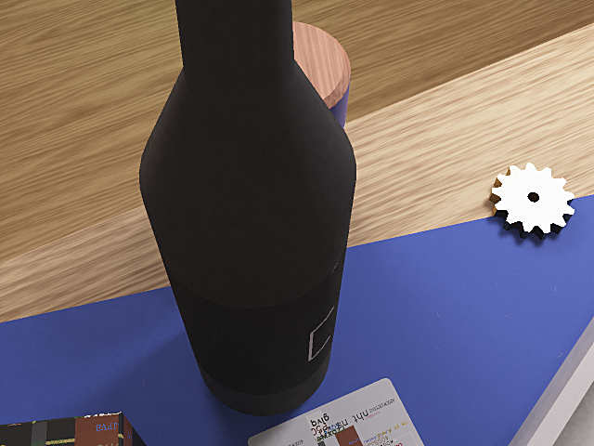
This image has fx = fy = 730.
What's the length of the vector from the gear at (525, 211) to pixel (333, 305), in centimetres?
19.1
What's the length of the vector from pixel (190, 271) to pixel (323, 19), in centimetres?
130.5
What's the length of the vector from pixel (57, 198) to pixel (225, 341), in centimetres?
104.6
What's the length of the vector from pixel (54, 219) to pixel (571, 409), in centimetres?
107.1
